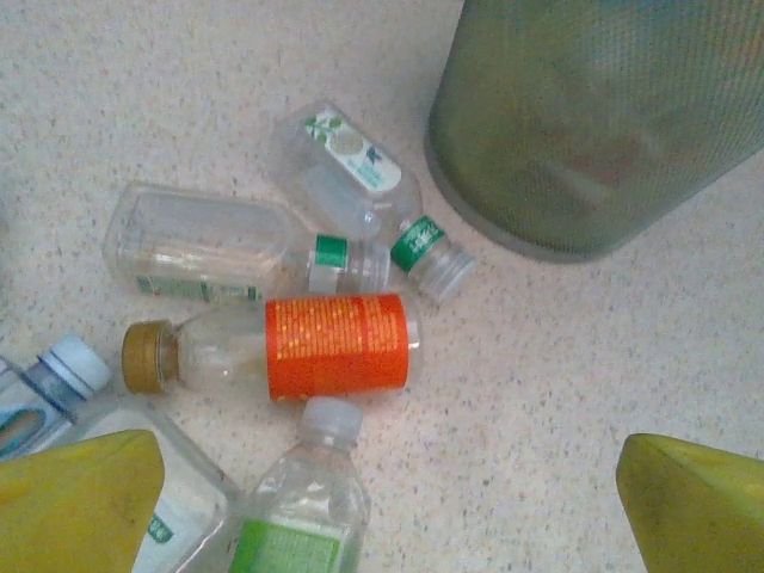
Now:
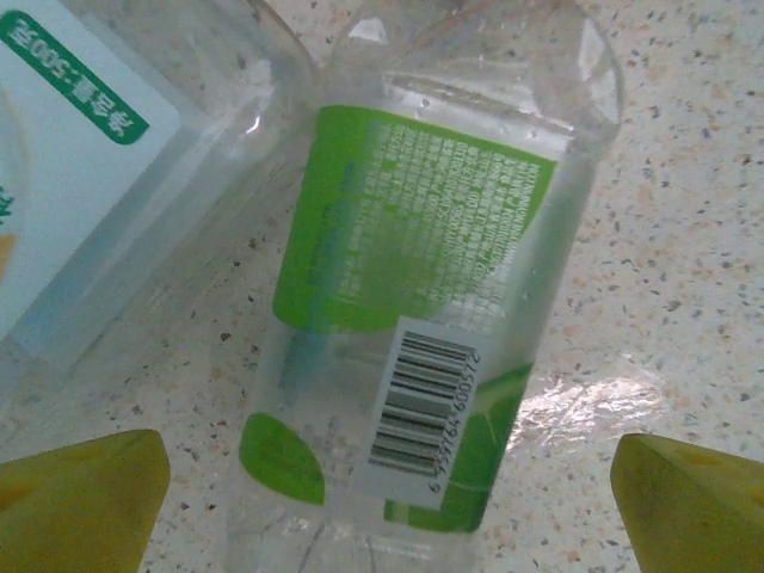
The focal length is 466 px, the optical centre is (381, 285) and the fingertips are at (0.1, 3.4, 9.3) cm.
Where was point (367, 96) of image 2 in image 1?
[265, 517]
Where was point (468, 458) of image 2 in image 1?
out of view
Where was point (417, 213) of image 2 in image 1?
[284, 567]
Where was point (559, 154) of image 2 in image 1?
[341, 536]
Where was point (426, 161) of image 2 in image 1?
[288, 544]
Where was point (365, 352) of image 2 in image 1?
out of view
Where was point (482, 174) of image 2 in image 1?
[311, 548]
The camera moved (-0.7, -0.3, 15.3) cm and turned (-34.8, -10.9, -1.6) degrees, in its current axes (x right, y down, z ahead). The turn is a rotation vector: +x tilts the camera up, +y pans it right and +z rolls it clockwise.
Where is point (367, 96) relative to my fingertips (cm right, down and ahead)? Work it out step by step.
In image 1: (265, 517)
Lens distortion: small
Corrected for the turn = (265, 517) rotated by (34.8, 10.9, 1.6) degrees = (363, 212)
Shift in y = 212 - 96 = 116 px
Pixels from centre = 212 - 285 = -73 px
Depth = (focal length * move down - pixels from centre * move ahead) / shift = (466 * (-0.3) - (-73) * 15.3) / 116 = (-139.8 - (-1116.9)) / 116 = 977.1 / 116 = 8.4 cm
Right of the camera = (x - centre x) * depth / focal length = (367 - 381) * 8.4 / 466 = -0.3 cm
Down from the camera = (y - centre y) * depth / focal length = (96 - 285) * 8.4 / 466 = -3.4 cm
From the fingertips = (right, down, depth) - fingertips = (-0.3, -3.4, 8.4) - (0.1, 3.4, 9.3) = (-0.4, -6.8, -0.9) cm
Between the fingers? no
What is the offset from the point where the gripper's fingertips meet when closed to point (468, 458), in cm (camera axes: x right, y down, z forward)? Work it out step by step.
In image 1: out of view, so can't triangulate
Depth: about 8.6 cm
Right of the camera = (x - centre x) * depth / focal length = (468 - 381) * 8.6 / 466 = 1.6 cm
Down from the camera = (y - centre y) * depth / focal length = (458 - 285) * 8.6 / 466 = 3.2 cm
From the fingertips = (right, down, depth) - fingertips = (1.6, 3.2, 8.6) - (0.1, 3.4, 9.3) = (1.5, -0.2, -0.7) cm
Between the fingers? yes
